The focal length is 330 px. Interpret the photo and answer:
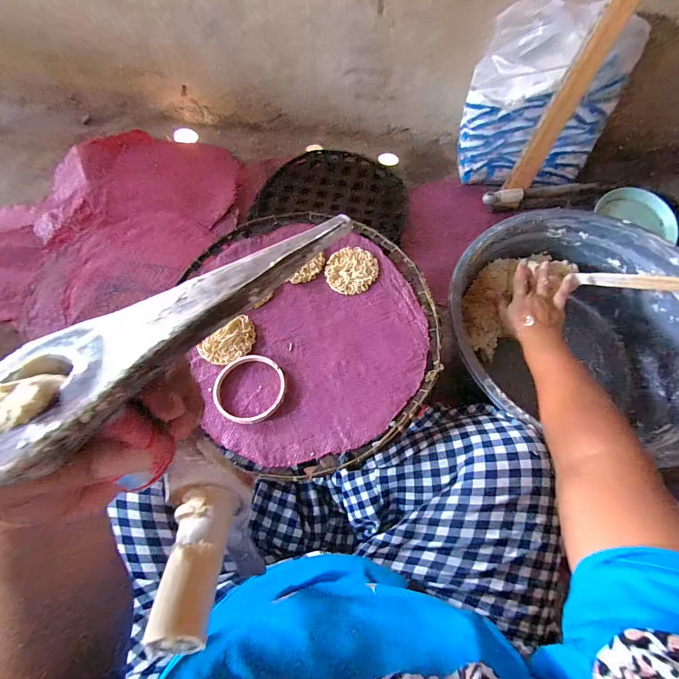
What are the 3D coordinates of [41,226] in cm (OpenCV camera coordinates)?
(-70.6, -26.9, 79.4)

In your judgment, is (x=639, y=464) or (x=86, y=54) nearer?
(x=639, y=464)

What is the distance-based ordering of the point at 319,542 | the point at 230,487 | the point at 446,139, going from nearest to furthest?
the point at 230,487 → the point at 319,542 → the point at 446,139

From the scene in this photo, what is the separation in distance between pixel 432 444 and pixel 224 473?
11.62 inches

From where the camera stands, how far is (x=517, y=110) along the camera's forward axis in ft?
2.299

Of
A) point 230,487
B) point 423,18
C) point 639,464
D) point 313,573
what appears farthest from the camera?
point 423,18

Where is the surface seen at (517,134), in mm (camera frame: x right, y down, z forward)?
(391, -449, 733)

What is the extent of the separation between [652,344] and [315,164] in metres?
0.801

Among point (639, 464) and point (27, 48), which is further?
point (27, 48)

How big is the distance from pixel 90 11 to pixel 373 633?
1209 mm

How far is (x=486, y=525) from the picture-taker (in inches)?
14.75

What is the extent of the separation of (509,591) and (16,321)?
101.0cm

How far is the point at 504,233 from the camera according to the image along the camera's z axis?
578 mm

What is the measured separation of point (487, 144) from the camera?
76.8 cm

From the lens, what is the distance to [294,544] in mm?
443

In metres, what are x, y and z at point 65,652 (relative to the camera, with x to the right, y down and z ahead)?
(-0.193, 0.221, 0.236)

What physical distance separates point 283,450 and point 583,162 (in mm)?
885

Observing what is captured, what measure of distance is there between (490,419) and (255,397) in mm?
312

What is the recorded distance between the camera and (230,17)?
2.354ft

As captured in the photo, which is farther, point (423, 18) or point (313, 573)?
point (423, 18)

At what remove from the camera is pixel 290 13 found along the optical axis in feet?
2.230

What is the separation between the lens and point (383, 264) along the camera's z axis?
0.503m

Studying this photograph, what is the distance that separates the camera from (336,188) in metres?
0.801
